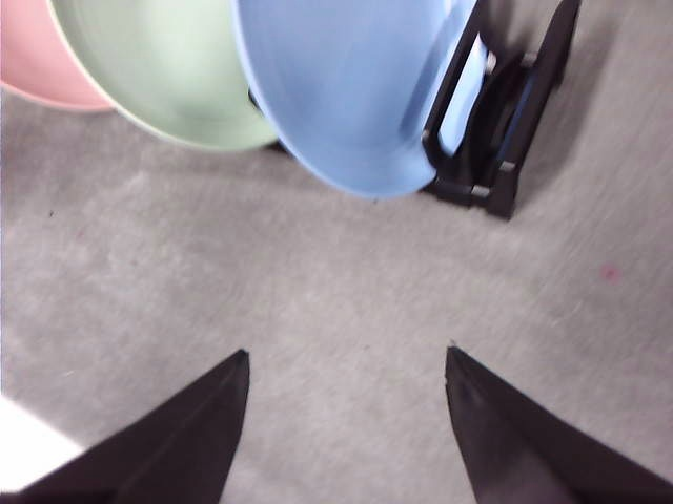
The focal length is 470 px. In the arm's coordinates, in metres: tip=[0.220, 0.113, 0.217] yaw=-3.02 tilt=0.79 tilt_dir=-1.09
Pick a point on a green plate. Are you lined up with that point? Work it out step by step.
Green plate: at (162, 58)
Spot straight below the gripper: (447, 403)
Offset right in the picture ≈ -0.167 m
Offset up in the picture ≈ 0.223 m
Picture right, in the arm's axes = (cos(yaw), sin(yaw)) = (cos(-3.02), sin(-3.02)) = (-0.993, -0.121)
Picture up, in the arm's axes = (-sin(yaw), cos(yaw)) = (0.121, -0.993)
Move = offset right × picture right + offset up × picture up = -0.167 × (-0.993, -0.121) + 0.223 × (0.121, -0.993) = (0.193, -0.201) m
Target = tip + move = (0.220, 0.113) + (0.193, -0.201) = (0.413, -0.088) m
Distance to move = √(0.193² + (-0.201)²) = 0.279 m
Lined up (within 0.02 m)? 0.279 ≥ 0.02, so no
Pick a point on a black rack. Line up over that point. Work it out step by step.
Black rack: at (480, 175)
Spot straight below the gripper: (447, 403)
Offset right in the picture ≈ 0.034 m
Offset up in the picture ≈ 0.143 m
Picture right, in the arm's axes = (cos(yaw), sin(yaw)) = (cos(-3.02), sin(-3.02)) = (-0.993, -0.121)
Picture up, in the arm's axes = (-sin(yaw), cos(yaw)) = (0.121, -0.993)
Move = offset right × picture right + offset up × picture up = 0.034 × (-0.993, -0.121) + 0.143 × (0.121, -0.993) = (-0.016, -0.146) m
Target = tip + move = (0.220, 0.113) + (-0.016, -0.146) = (0.204, -0.033) m
Distance to move = √((-0.016)² + (-0.146)²) = 0.147 m
Lined up to begin with (within 0.02 m)? 0.147 ≥ 0.02, so no
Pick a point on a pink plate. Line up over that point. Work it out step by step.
Pink plate: at (40, 70)
Spot straight below the gripper: (447, 403)
Offset right in the picture ≈ -0.293 m
Offset up in the picture ≈ 0.249 m
Picture right, in the arm's axes = (cos(yaw), sin(yaw)) = (cos(-3.02), sin(-3.02)) = (-0.993, -0.121)
Picture up, in the arm's axes = (-sin(yaw), cos(yaw)) = (0.121, -0.993)
Move = offset right × picture right + offset up × picture up = -0.293 × (-0.993, -0.121) + 0.249 × (0.121, -0.993) = (0.321, -0.212) m
Target = tip + move = (0.220, 0.113) + (0.321, -0.212) = (0.541, -0.099) m
Distance to move = √(0.321² + (-0.212)²) = 0.385 m
Lined up to begin with (within 0.02 m)? 0.385 ≥ 0.02, so no
